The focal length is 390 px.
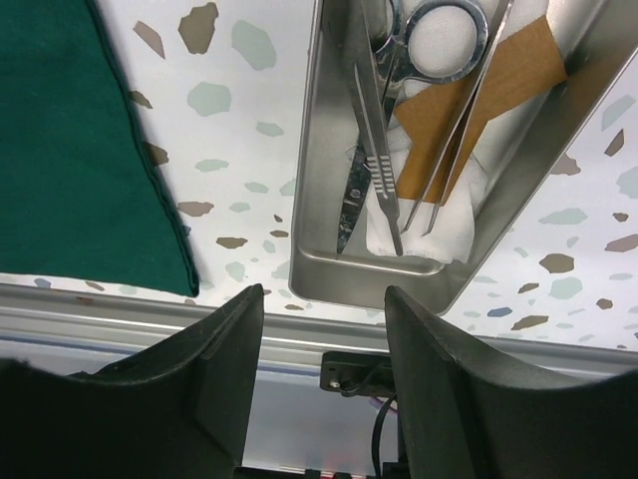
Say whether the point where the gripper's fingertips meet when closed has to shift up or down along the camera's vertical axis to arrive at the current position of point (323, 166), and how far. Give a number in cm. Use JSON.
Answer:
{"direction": "up", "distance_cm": 5.4}

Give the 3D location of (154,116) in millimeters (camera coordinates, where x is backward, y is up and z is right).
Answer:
(-168, 56, -75)

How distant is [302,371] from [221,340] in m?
0.291

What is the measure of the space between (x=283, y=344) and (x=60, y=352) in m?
0.240

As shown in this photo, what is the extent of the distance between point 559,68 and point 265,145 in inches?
4.56

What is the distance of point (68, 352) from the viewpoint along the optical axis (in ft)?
1.271

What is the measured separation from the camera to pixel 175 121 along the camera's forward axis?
0.170 m

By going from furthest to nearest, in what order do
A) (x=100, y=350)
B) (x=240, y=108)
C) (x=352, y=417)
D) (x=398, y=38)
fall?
(x=352, y=417)
(x=100, y=350)
(x=240, y=108)
(x=398, y=38)

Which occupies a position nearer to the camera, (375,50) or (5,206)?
(375,50)

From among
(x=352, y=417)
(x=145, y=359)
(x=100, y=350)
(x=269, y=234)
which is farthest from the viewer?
(x=352, y=417)

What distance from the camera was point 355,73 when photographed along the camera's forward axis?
0.138 m

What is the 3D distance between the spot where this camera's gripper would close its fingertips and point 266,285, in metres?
0.122

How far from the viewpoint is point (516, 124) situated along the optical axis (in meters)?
0.155

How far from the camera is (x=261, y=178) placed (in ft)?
0.624

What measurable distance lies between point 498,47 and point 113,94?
0.147 meters

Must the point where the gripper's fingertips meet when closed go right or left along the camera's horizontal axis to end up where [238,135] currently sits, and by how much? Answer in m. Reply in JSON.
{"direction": "left", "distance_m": 0.037}

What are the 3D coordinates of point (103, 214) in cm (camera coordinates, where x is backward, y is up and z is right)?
(-21.7, 1.8, -12.5)

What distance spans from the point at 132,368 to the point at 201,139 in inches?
5.05

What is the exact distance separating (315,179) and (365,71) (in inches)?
2.43

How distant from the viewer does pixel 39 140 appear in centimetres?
18.1

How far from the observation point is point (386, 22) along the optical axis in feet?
0.425

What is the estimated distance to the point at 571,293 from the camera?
23.9 centimetres

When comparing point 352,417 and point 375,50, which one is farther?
point 352,417

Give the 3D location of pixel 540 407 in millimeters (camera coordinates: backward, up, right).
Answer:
(-47, -19, 26)

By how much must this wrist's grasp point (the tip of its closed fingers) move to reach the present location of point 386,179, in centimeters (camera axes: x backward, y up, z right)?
(-2.4, 4.7, 2.8)

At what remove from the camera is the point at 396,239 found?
20.5 cm

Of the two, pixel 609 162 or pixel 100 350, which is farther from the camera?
pixel 100 350
